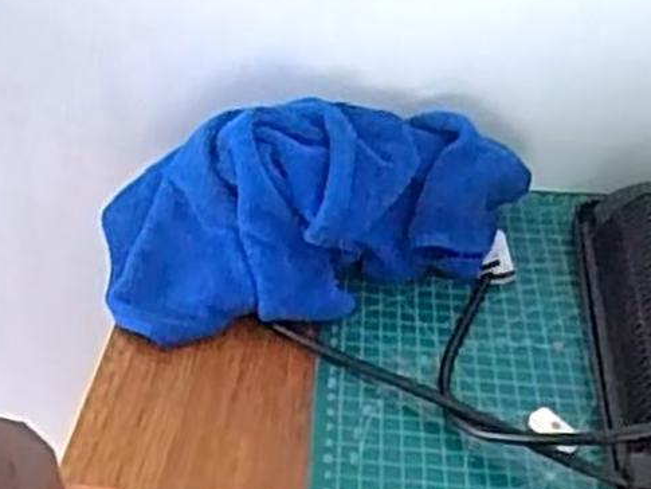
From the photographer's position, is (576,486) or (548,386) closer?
(576,486)

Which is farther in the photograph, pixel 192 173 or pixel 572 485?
pixel 192 173

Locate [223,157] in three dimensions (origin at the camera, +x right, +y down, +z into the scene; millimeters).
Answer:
(-55, -47, 564)

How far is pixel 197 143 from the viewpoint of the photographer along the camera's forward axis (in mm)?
580

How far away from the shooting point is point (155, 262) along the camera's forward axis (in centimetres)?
58.1

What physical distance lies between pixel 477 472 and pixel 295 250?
0.149 metres

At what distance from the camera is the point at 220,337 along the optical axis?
1.849 feet

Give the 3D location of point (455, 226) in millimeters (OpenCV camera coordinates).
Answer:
(74, -10, 595)

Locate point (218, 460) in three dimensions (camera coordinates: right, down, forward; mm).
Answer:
(-52, 104, 504)

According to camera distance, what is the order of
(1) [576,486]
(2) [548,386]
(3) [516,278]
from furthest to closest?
(3) [516,278]
(2) [548,386]
(1) [576,486]

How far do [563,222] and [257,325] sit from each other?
0.217m

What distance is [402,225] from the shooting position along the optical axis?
58.1 centimetres

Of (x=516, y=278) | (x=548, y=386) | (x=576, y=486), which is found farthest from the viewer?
(x=516, y=278)

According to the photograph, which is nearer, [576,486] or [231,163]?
[576,486]

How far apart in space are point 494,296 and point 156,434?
8.25 inches

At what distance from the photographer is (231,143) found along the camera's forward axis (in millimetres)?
560

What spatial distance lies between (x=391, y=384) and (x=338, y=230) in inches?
3.45

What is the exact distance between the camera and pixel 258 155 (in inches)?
22.00

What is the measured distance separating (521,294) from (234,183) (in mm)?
179

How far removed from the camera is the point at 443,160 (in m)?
0.580

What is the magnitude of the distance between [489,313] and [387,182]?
0.307 ft

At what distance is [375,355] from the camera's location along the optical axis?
56.0 centimetres

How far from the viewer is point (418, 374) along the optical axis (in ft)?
1.805
